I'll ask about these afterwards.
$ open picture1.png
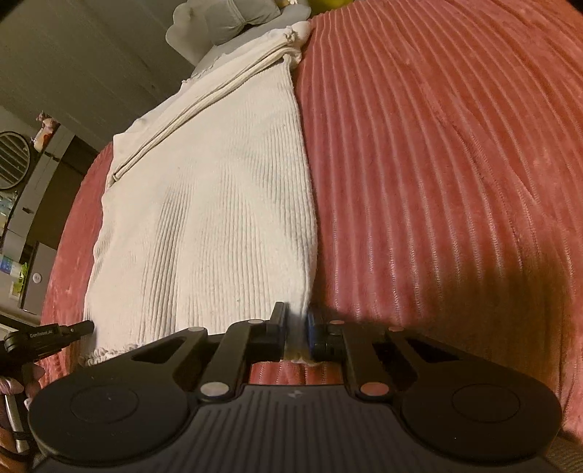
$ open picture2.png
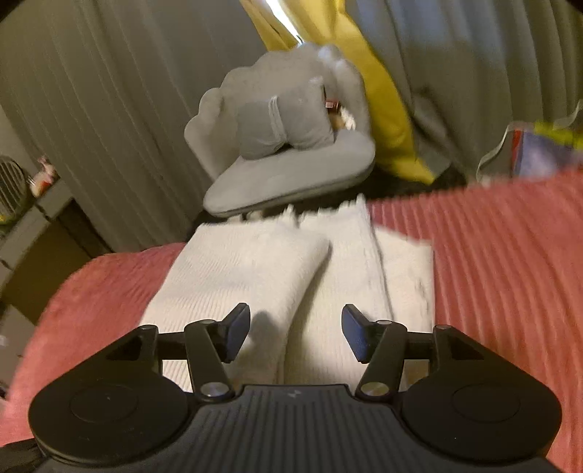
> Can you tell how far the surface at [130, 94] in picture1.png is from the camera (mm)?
The z-distance from the camera to the surface at [130, 94] in picture1.png is 1064mm.
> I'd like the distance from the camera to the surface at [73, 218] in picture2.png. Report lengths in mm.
From the look of it, the surface at [73, 218] in picture2.png is 1348mm from the camera.
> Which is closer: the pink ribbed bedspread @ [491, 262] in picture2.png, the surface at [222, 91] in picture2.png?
Between the surface at [222, 91] in picture2.png and the pink ribbed bedspread @ [491, 262] in picture2.png, the nearer to the camera turns out to be the pink ribbed bedspread @ [491, 262] in picture2.png.
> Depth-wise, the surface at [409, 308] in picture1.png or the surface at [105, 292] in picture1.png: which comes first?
Of the two, the surface at [409, 308] in picture1.png and the surface at [105, 292] in picture1.png, the one nearest the camera is the surface at [409, 308] in picture1.png.
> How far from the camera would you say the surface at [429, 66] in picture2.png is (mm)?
Along the camera's viewing axis, the surface at [429, 66] in picture2.png is 642mm out.
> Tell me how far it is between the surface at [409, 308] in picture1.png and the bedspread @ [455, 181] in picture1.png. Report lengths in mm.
The straight-line distance between the surface at [409, 308] in picture1.png and the bedspread @ [455, 181] in picture1.png is 72mm.
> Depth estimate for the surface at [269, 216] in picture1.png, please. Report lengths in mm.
The estimated depth of the surface at [269, 216] in picture1.png from the camera is 181mm.
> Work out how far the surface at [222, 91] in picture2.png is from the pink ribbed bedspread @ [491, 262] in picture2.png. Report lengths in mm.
From the surface at [222, 91] in picture2.png to the pink ribbed bedspread @ [491, 262] in picture2.png it is 839mm.
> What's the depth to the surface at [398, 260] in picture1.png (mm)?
The z-distance from the camera to the surface at [398, 260] in picture1.png is 133mm.
